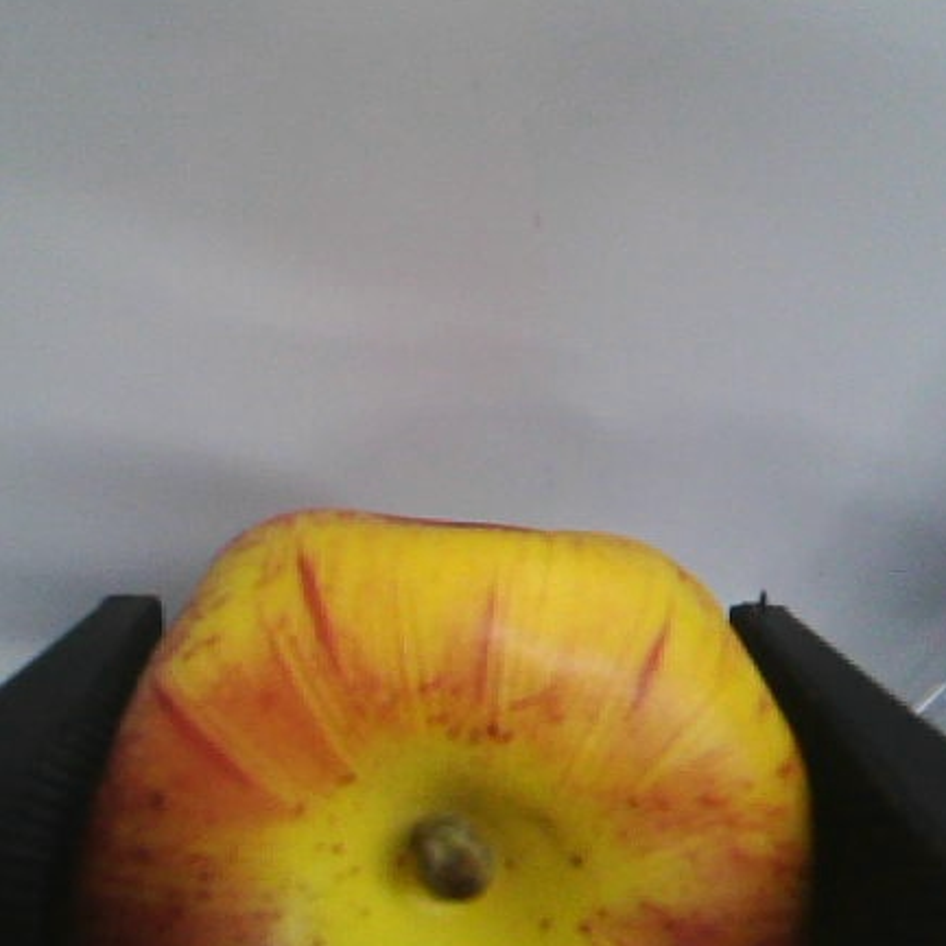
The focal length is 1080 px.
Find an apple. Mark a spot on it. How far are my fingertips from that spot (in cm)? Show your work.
Where the fingertips would meet: at (449, 681), depth ≈ 12.0 cm
Apple: at (416, 743), depth ≈ 9.0 cm
Forward = object depth - fingertip depth = 9.0 - 12.0 = -3.0 cm
Right of the fingertips ≈ -0.3 cm
Down from the fingertips ≈ -0.3 cm
Distance = √(forward² + right² + down²) = √((-3.0)² + (-0.3)² + (-0.3)²) = 3.0 cm
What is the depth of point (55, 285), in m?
0.132
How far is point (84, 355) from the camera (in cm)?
13.8
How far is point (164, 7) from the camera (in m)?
0.117
